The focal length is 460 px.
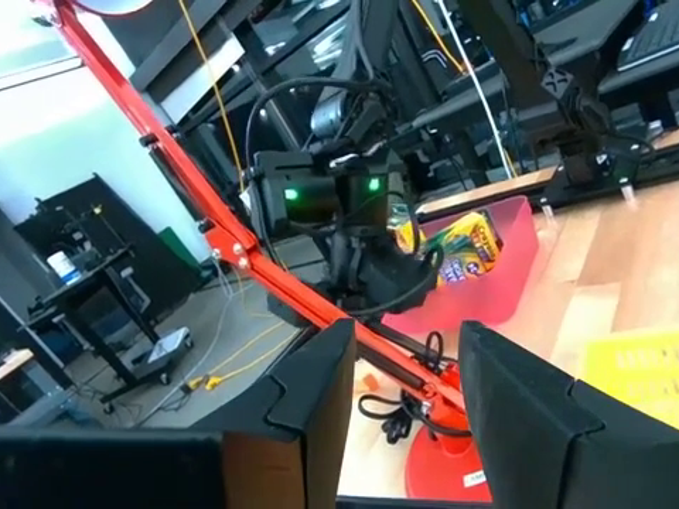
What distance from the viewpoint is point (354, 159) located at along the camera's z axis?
1.349ft

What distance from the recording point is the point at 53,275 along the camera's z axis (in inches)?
131.87

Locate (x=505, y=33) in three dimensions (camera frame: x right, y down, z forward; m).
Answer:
(0.197, -0.262, 0.531)

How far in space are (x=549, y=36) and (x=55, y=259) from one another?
340.5 cm

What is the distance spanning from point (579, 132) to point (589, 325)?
303 millimetres

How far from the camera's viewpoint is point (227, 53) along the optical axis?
160.65 inches

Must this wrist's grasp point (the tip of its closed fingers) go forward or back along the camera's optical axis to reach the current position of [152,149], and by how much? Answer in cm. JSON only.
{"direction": "forward", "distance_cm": 26.1}

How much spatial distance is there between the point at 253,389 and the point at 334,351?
20 mm

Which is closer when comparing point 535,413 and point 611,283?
point 535,413

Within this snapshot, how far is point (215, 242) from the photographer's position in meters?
0.394

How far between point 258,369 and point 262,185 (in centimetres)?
264.5

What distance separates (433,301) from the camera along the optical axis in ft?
1.743

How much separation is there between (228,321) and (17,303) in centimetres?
175.5

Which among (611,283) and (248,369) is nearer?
(611,283)

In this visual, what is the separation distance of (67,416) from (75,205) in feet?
5.594

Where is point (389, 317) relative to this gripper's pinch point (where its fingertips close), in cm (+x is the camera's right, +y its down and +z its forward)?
(4.9, 6.0, 47.0)

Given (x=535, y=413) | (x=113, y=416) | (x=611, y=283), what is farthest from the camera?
(x=113, y=416)

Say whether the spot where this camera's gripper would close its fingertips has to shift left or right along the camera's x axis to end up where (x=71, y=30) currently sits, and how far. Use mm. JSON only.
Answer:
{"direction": "left", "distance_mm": 213}

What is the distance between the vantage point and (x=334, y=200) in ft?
1.351

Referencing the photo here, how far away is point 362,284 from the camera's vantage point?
432 mm

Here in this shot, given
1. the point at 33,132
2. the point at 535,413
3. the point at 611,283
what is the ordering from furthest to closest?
the point at 33,132 > the point at 611,283 > the point at 535,413

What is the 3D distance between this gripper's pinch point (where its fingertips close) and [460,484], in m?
0.265

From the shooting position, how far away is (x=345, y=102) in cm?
41.7

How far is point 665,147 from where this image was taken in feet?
1.978

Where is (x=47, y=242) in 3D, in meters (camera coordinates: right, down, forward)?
(-2.097, -0.085, 3.377)

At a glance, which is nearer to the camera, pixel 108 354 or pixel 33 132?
pixel 108 354

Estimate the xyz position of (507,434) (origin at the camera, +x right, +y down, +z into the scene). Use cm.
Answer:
(2.9, 3.1, 7.6)
